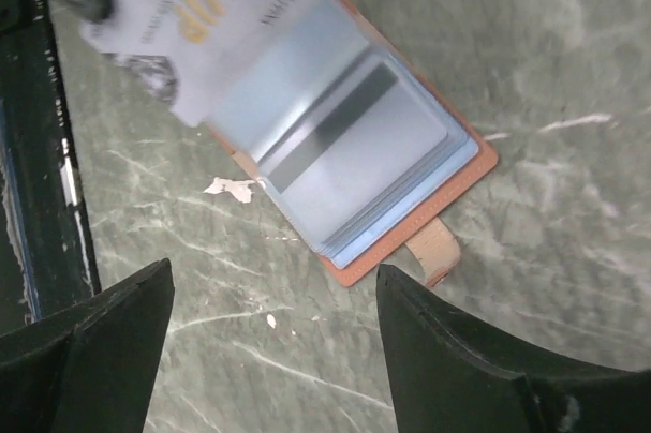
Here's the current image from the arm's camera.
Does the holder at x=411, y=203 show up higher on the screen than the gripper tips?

yes

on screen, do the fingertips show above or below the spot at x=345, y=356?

above

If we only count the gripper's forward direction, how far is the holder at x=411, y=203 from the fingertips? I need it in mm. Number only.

72

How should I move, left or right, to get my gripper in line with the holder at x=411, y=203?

right

